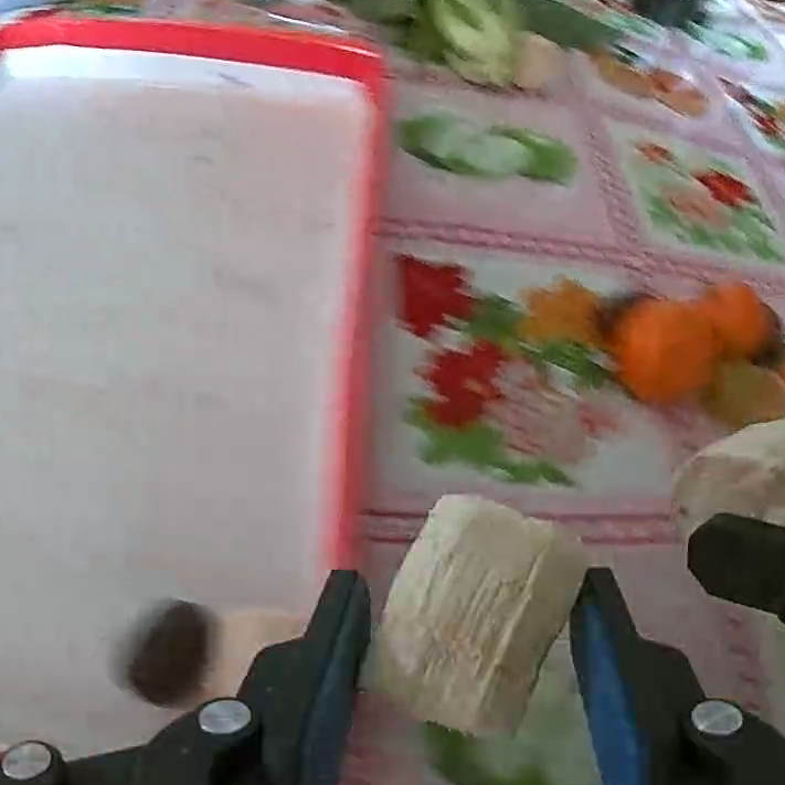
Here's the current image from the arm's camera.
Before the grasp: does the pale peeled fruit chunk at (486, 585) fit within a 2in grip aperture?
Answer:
Yes
